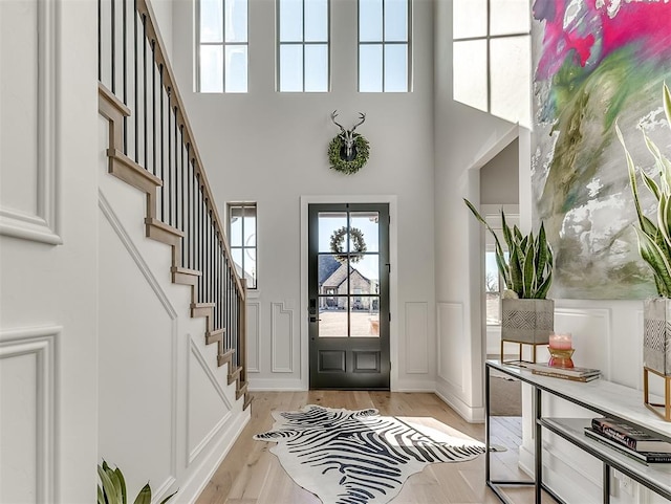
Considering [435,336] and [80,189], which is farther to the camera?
[435,336]

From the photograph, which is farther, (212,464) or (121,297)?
(212,464)

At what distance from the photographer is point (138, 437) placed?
1.80 meters

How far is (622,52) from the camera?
6.26 ft

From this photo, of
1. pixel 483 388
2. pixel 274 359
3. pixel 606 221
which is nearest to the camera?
pixel 606 221

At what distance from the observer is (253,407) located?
4266 millimetres

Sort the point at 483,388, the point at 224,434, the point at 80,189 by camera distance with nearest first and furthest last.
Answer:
the point at 80,189 → the point at 224,434 → the point at 483,388

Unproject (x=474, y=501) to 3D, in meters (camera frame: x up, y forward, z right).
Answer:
(-1.36, 2.40, 0.76)

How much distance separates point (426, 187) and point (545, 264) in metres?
2.69

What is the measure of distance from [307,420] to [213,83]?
12.8 feet

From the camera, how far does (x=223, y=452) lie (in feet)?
9.81

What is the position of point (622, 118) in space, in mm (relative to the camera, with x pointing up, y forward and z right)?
(571, 1893, 1229)

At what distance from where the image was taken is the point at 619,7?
6.33 feet

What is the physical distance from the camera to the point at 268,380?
4.90m

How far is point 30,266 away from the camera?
0.77 m

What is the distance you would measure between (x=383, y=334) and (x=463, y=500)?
260cm

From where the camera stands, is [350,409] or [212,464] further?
[350,409]

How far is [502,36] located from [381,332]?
313 centimetres

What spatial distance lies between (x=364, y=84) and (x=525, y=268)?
347cm

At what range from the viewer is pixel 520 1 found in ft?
9.64

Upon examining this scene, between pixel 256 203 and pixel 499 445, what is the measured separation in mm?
3406

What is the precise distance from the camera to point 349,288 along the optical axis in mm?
4992

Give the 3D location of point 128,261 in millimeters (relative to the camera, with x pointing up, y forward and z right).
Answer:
(-37, 1747, -819)
